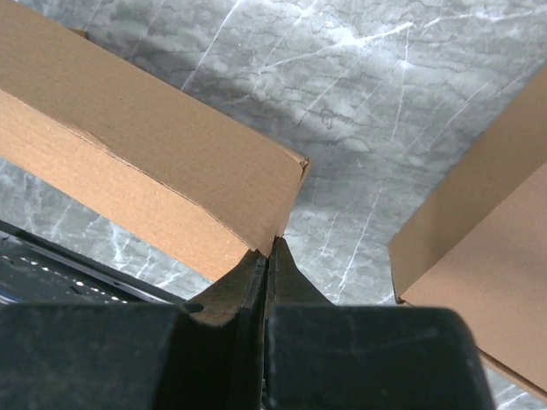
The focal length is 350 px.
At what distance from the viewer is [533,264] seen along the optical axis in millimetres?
167

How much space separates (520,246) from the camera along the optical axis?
165 millimetres

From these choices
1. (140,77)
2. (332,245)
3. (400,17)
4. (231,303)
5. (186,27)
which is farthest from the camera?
(332,245)

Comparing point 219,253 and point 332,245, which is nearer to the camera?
point 219,253

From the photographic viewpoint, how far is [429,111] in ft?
0.681

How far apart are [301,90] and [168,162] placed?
130mm

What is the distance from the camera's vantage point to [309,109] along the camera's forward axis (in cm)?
22.4

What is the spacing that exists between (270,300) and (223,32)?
19.1 cm

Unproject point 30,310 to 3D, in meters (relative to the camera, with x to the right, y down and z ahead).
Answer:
(-0.024, 0.010, 0.035)

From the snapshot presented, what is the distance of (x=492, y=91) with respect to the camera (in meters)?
0.195

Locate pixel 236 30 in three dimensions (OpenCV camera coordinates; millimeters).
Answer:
(-23, -110, 215)

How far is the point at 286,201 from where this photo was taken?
5.15 inches

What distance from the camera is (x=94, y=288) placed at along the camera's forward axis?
342 millimetres

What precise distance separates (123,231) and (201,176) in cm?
21.7

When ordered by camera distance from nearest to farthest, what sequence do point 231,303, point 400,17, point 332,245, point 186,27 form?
point 231,303 → point 400,17 → point 186,27 → point 332,245

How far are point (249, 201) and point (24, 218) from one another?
1.000ft

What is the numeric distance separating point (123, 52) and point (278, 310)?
0.256 metres

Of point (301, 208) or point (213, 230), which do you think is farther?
point (301, 208)

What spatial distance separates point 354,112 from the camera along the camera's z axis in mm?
218

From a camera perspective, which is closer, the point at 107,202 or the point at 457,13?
the point at 107,202

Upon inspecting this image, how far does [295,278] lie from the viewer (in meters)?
0.097

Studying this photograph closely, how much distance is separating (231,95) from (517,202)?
0.580 feet

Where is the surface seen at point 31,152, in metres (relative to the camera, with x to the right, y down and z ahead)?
(-0.112, -0.024, 0.161)
